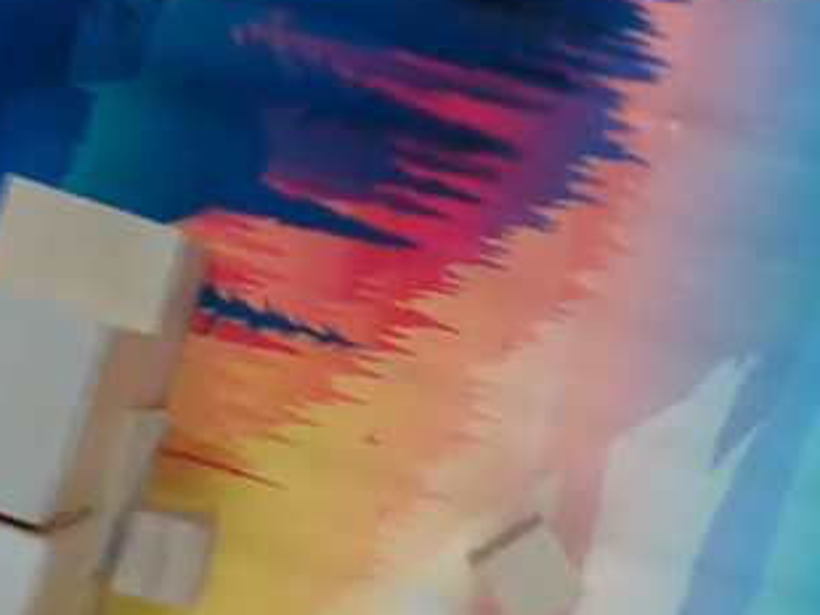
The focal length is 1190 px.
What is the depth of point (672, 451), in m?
0.446
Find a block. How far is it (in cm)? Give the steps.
Position in the image: (526, 568)
Endpoints: (494, 597), (565, 554)
Apparent size = sqrt((565 - 494)^2 + (597 - 554)^2) = 83 px
Real size ≈ 2.9 cm
Distance = focal length * real size / apparent size = 1190 * 2.9 / 83 = 41.6 cm
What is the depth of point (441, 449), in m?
0.448
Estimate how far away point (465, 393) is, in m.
0.447
